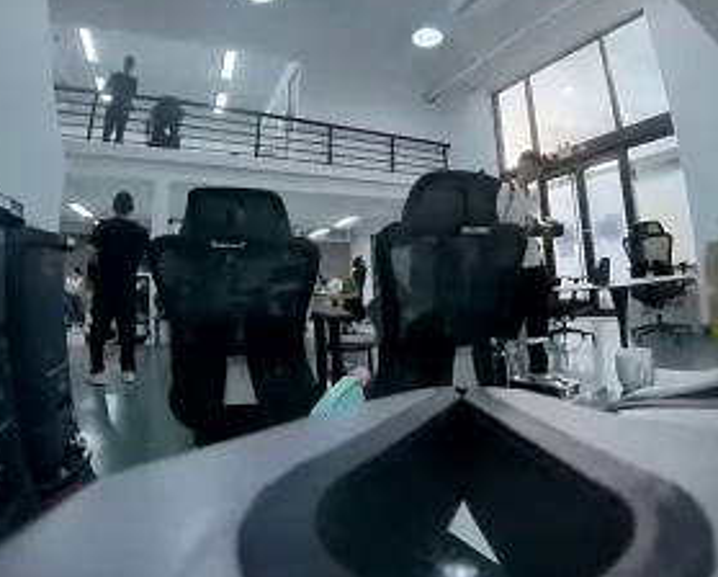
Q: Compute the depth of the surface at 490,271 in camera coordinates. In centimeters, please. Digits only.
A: 115.1
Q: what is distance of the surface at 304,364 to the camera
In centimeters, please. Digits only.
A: 137.4
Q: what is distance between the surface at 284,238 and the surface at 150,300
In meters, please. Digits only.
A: 4.877
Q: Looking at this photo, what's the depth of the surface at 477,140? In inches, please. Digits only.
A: 247.0
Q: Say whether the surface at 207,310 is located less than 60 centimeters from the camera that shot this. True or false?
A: False
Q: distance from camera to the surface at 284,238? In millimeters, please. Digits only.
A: 1201
